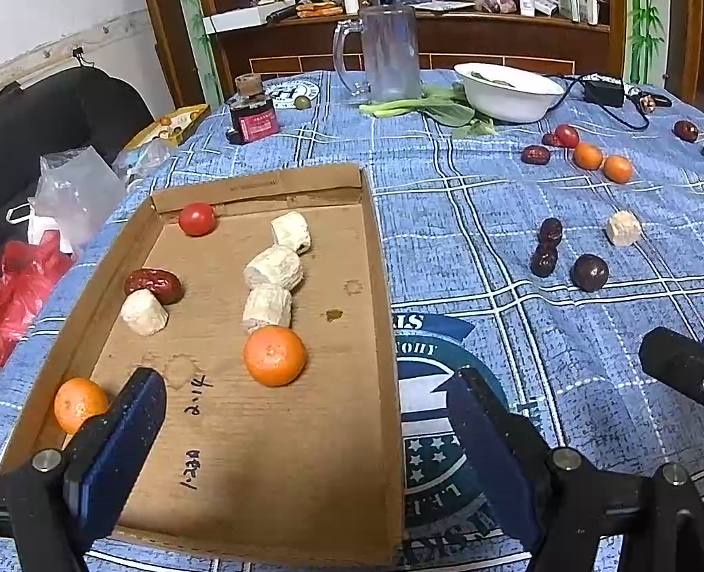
Point to a tomato.
(198, 218)
Estimate the camera's range to pixel (274, 296).
248 millimeters
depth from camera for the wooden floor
no wooden floor visible
Point to a cardboard tray.
(381, 277)
Locate a red date with one point.
(154, 282)
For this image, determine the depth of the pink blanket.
not visible
